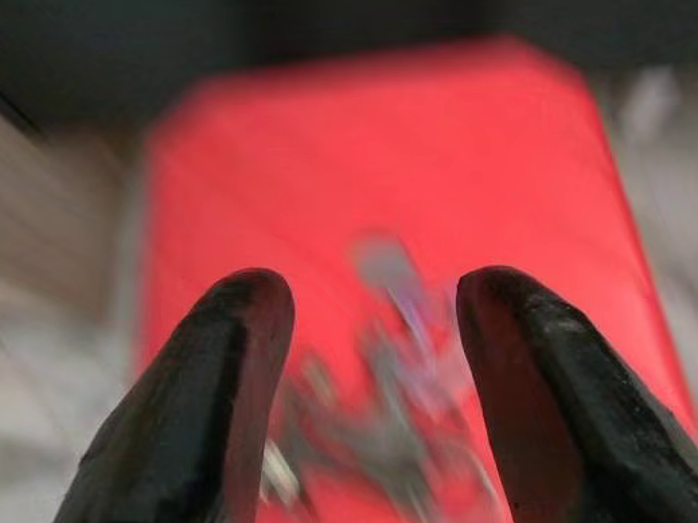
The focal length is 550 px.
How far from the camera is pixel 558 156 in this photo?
29.3cm

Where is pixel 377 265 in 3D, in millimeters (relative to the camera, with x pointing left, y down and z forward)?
(-14, 2, 282)

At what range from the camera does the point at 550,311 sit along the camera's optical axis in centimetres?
7.1

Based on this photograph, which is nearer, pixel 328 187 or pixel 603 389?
pixel 603 389

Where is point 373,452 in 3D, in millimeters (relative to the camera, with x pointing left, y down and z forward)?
(-11, 84, 240)

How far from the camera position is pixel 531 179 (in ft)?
0.95

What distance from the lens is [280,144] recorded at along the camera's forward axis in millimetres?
319

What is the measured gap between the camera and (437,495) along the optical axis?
0.772 ft

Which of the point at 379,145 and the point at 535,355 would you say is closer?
the point at 535,355

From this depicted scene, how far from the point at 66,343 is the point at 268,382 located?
82.6 cm

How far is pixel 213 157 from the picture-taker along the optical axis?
0.32m

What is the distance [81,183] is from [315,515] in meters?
0.63

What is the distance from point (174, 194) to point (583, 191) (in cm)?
22.8

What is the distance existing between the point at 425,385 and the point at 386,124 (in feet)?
0.50

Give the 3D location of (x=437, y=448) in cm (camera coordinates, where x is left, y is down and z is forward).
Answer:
(-3.9, 8.2, 23.8)

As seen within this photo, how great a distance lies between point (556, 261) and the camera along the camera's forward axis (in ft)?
0.89

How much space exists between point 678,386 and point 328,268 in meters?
0.17

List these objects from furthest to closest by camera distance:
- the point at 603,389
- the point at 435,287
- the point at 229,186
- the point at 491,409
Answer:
1. the point at 229,186
2. the point at 435,287
3. the point at 491,409
4. the point at 603,389

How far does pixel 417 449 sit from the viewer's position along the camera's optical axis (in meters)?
0.24

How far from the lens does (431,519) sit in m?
0.23

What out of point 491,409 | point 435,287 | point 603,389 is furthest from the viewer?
point 435,287

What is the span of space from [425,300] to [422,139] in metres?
0.10

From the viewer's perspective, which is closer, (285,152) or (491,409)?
(491,409)
